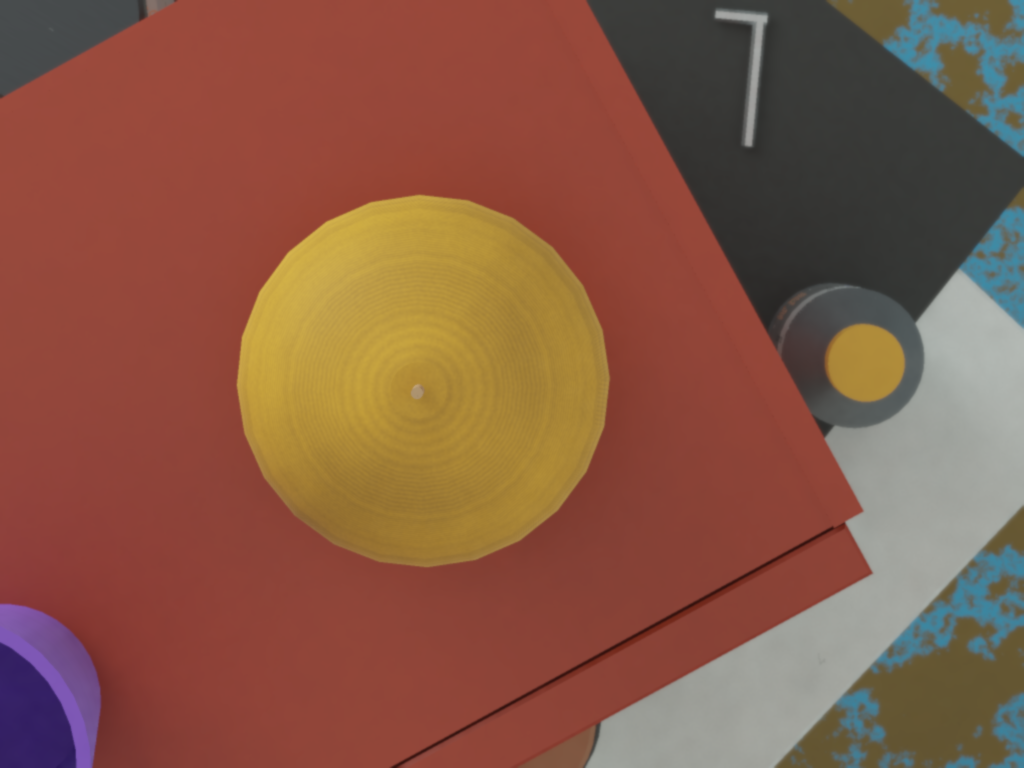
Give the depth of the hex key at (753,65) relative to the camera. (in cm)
Looks like 132 cm.
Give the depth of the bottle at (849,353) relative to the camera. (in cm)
Looks like 120 cm.
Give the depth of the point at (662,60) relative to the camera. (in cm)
Looks like 133 cm.
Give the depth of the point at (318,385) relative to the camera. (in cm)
Looks like 66 cm.
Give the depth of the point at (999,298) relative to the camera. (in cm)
Looks like 207 cm.
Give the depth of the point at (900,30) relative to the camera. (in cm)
Looks like 206 cm.
